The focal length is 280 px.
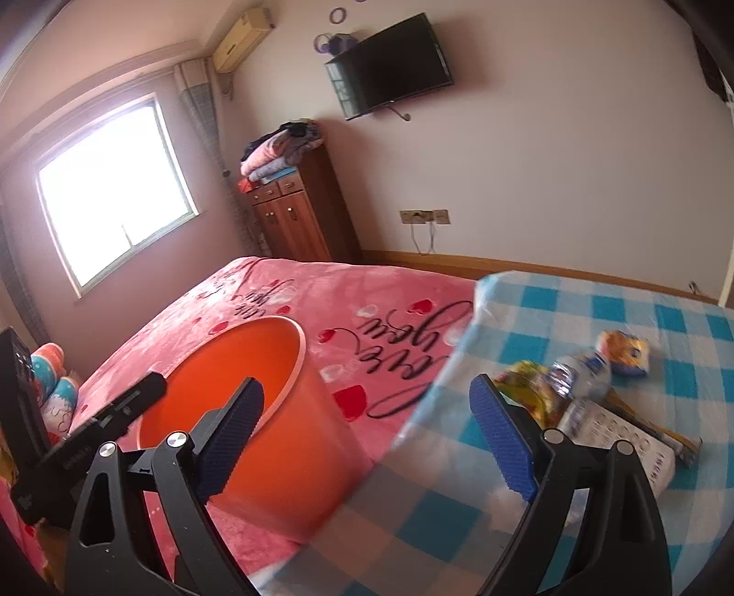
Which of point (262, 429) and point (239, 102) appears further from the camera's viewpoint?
point (239, 102)

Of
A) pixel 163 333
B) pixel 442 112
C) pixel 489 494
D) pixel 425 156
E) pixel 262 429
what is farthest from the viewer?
pixel 425 156

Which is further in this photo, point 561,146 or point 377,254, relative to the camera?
point 377,254

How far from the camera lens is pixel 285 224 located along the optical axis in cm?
213.9

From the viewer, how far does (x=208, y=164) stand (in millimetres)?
2093

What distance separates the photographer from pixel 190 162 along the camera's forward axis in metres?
1.977

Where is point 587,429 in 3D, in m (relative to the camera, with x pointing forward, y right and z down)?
(0.171, 0.188, 0.108)

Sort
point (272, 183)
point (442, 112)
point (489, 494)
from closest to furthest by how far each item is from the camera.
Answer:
point (489, 494) < point (442, 112) < point (272, 183)

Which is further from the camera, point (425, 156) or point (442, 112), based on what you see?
point (425, 156)

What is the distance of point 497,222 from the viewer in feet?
4.466

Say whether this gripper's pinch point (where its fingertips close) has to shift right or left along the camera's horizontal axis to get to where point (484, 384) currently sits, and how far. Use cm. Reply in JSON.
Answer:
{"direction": "right", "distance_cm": 4.4}

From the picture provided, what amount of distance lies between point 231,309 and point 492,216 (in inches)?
52.12

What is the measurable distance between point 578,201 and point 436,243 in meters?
0.920

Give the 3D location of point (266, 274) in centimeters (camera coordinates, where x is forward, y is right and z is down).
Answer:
(113.3, -43.3, -12.3)

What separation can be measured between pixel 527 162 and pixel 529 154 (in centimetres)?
4.4

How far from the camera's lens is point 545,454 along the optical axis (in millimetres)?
62

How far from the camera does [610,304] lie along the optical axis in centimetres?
29.6

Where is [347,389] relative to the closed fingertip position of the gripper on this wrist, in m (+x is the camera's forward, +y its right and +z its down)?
(0.365, -0.041, 0.120)

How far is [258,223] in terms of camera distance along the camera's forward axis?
8.038 feet

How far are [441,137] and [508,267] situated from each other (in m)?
0.807

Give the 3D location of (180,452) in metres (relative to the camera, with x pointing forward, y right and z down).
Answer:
(0.060, -0.055, 0.043)

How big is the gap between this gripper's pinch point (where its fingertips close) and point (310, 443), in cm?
11.7

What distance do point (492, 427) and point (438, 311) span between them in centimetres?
50.9

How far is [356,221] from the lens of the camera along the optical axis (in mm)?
2070

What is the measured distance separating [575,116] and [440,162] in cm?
78.4

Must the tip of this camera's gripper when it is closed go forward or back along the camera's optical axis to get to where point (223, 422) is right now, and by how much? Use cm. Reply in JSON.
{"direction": "back", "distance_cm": 5.0}

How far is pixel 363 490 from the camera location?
0.230 meters
